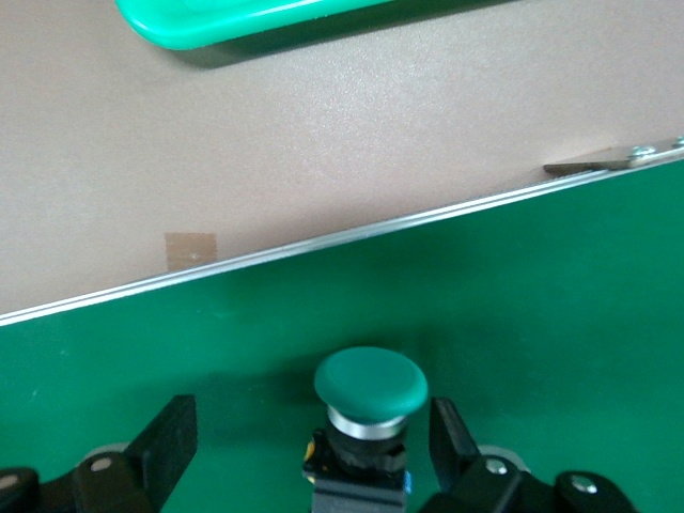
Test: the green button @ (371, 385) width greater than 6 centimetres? no
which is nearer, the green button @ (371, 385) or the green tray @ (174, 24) the green button
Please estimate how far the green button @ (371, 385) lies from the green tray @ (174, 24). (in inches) 6.9 inches
